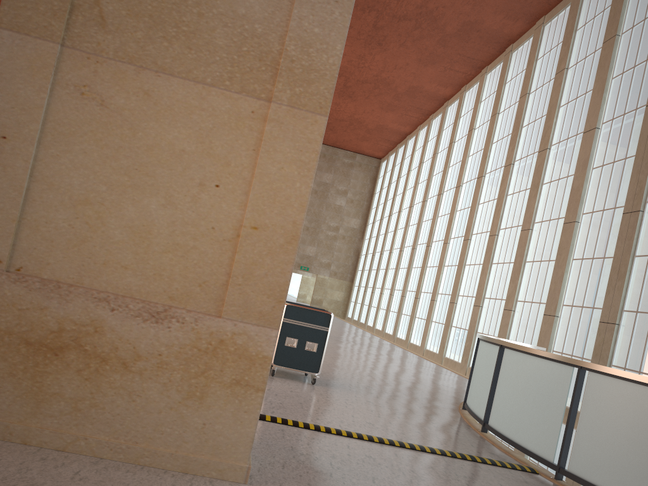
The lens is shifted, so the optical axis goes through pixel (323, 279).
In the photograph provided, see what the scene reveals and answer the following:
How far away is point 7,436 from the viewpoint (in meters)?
4.91

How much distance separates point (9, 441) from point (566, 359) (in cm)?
722

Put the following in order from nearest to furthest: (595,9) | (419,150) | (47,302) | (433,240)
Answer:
(47,302)
(595,9)
(433,240)
(419,150)

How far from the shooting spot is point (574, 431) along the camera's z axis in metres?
17.8

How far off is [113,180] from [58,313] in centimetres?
129

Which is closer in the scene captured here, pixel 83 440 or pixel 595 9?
pixel 83 440

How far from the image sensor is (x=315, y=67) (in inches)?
208

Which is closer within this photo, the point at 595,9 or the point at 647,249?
the point at 647,249

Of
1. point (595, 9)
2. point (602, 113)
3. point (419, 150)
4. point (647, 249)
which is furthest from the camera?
point (419, 150)

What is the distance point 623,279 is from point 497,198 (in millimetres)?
11344

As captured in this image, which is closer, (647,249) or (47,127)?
(47,127)

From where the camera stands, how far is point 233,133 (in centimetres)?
521

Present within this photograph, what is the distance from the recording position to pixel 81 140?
16.5 feet

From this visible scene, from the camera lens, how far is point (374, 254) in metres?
52.8

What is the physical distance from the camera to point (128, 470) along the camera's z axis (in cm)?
488

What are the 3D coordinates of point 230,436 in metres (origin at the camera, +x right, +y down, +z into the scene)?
(-0.87, 1.46, 5.19)

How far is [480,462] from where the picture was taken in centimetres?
808

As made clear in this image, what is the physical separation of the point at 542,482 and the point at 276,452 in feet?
12.9

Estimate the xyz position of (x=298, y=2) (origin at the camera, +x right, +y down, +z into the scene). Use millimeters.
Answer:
(-241, -2598, 5255)

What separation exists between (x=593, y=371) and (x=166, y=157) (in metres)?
6.34

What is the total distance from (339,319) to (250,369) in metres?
43.7

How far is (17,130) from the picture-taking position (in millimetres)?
4933

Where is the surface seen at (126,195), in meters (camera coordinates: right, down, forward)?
(-1.79, -0.77, 5.09)
